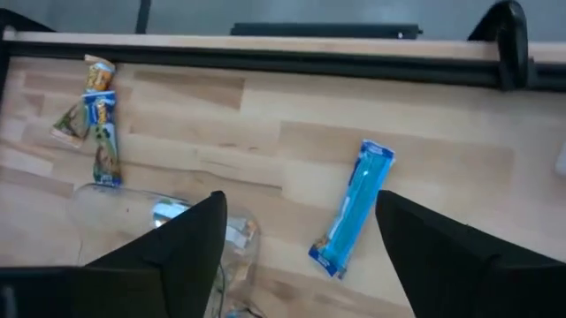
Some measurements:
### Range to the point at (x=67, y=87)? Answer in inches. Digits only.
17.3

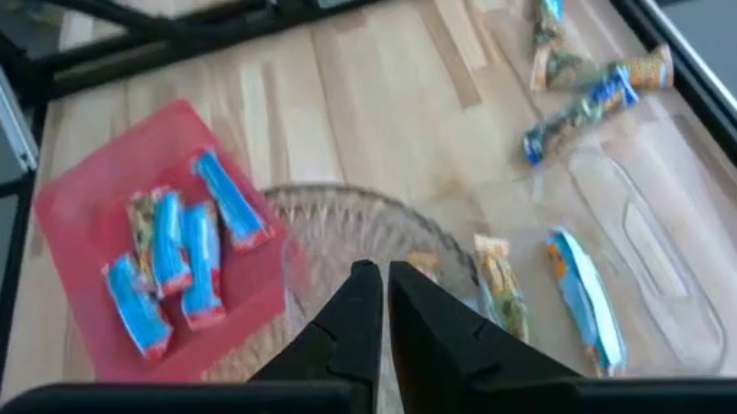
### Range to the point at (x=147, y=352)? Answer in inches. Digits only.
15.5

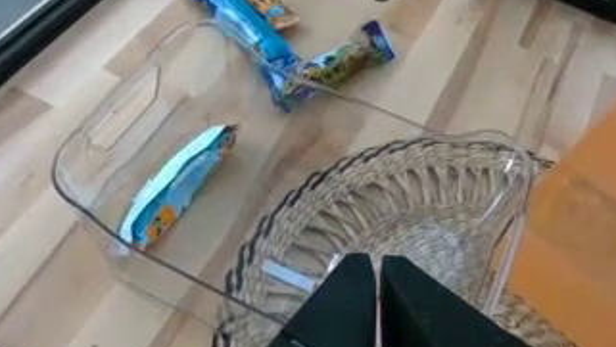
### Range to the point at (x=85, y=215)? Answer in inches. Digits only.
17.6

